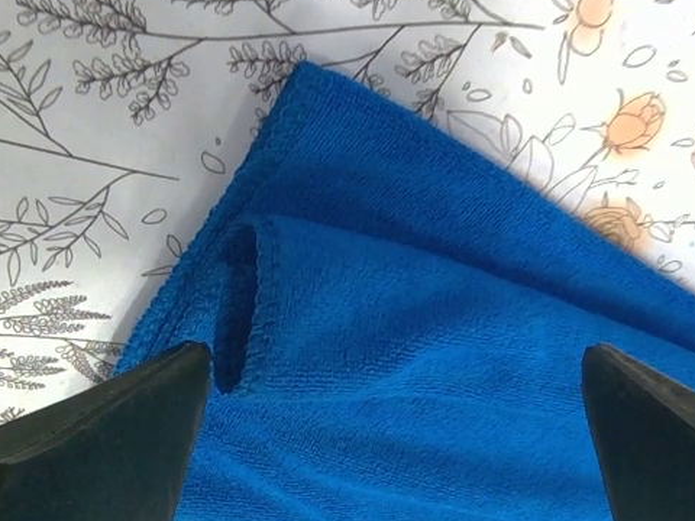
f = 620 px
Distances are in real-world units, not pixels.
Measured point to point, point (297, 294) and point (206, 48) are 61 mm apart.
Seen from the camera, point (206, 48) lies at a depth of 147 mm.
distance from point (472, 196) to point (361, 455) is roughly 95 mm
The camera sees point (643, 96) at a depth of 174 mm.
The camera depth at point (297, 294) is 150 mm.
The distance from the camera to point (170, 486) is 128 mm.
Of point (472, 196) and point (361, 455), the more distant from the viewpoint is point (361, 455).
